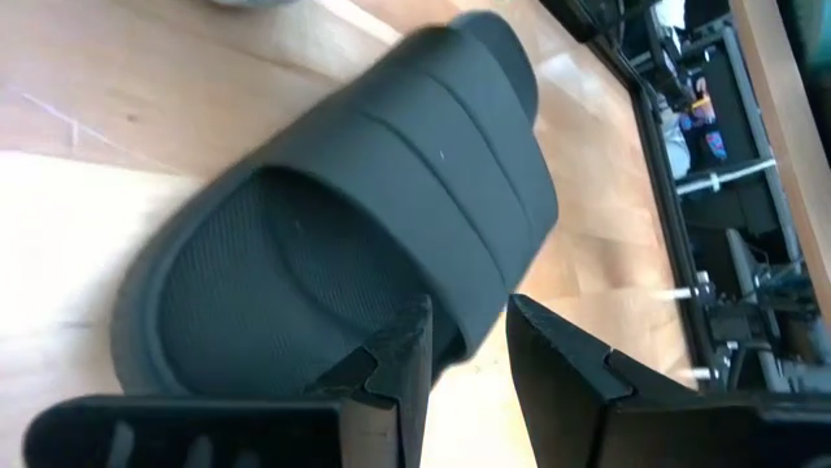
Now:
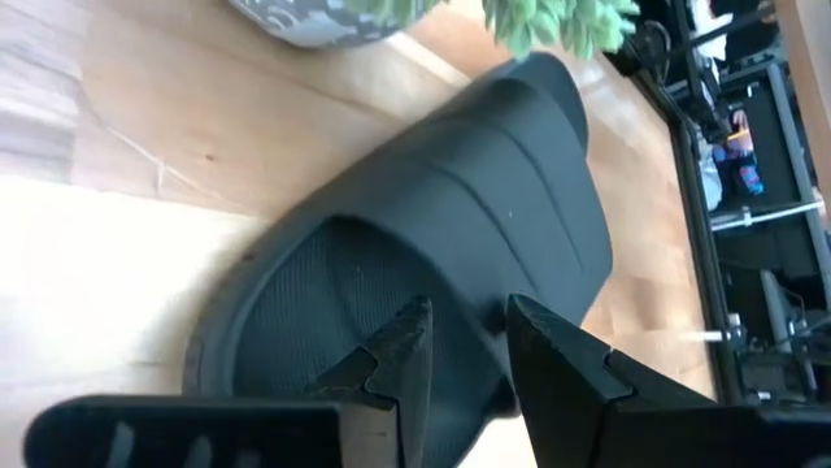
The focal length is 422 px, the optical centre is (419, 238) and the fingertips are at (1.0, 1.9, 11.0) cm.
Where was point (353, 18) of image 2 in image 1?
out of view
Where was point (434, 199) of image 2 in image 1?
[364, 145]
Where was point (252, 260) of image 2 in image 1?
[183, 218]
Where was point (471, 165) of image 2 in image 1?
[401, 110]
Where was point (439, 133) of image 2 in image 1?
[369, 80]
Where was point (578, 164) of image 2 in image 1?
[515, 114]
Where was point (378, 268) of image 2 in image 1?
[316, 220]
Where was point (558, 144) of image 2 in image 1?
[490, 92]
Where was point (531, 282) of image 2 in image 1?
[475, 228]
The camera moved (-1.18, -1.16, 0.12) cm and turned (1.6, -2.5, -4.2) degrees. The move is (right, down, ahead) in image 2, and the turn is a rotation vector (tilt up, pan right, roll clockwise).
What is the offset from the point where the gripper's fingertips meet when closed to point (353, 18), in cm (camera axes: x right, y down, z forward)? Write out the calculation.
In image 1: out of view, so can't triangulate
Depth ≈ 11.4 cm
Right of the camera = (x - centre x) · depth / focal length = (353 - 419) · 11.4 / 422 = -1.8 cm
Down from the camera = (y - centre y) · depth / focal length = (18 - 238) · 11.4 / 422 = -5.9 cm
Offset = (right, down, depth) - fingertips = (-1.8, -5.9, 11.4) - (1.0, 1.9, 11.0) = (-2.8, -7.8, 0.4) cm
Would closing now pinch that exact spot? no
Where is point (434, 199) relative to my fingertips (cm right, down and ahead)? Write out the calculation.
In image 1: (364, 145)
Lens distortion: small
With the camera's turn undone = (364, 145) rotated by (-1.6, 2.5, 4.2) degrees = (389, 155)
Disparity in x = 389 - 434 = -45 px
Pixels from centre = 389 - 419 = -30 px
Depth = (focal length · move right - pixels from centre · move ahead) / disparity = (422 · (-1.18) - (-30) · 0.12) / (-45) = (-497.96 - (-3.6)) / (-45) = -494.36 / (-45) = 11.0 cm
Right of the camera = (x - centre x) · depth / focal length = (434 - 419) · 11.0 / 422 = 0.4 cm
Down from the camera = (y - centre y) · depth / focal length = (199 - 238) · 11.0 / 422 = -1.0 cm
Offset = (right, down, depth) - fingertips = (0.4, -1.0, 11.0) - (1.0, 1.9, 11.0) = (-0.6, -2.9, 0.0) cm
Would closing now pinch that exact spot? no
